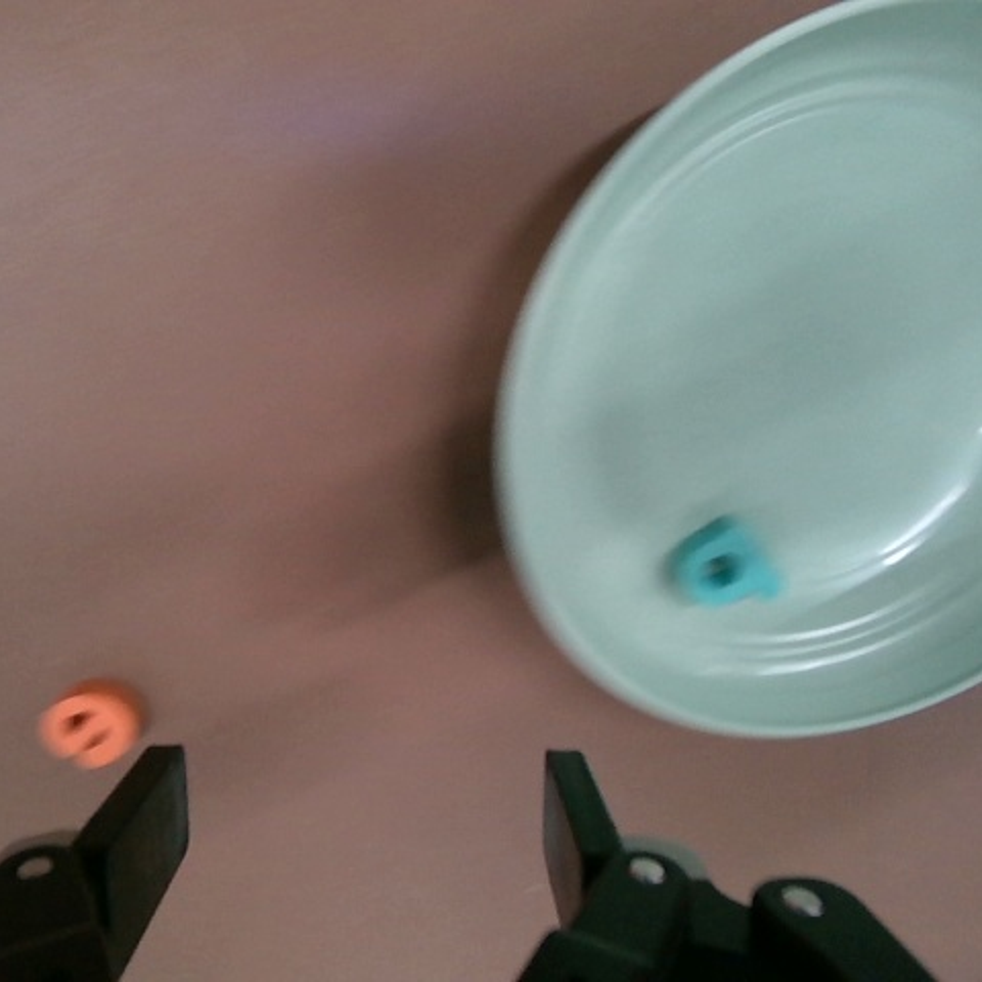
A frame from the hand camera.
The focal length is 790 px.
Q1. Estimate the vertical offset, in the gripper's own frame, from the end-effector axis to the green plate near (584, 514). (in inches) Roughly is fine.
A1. Move 2 inches up.

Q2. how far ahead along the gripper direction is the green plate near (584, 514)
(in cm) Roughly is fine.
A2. Still 7 centimeters.

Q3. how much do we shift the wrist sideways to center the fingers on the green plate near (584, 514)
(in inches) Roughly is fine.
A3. Probably 2 inches to the right.

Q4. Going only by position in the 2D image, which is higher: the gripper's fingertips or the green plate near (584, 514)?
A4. The green plate near (584, 514) is higher in the 2D image.

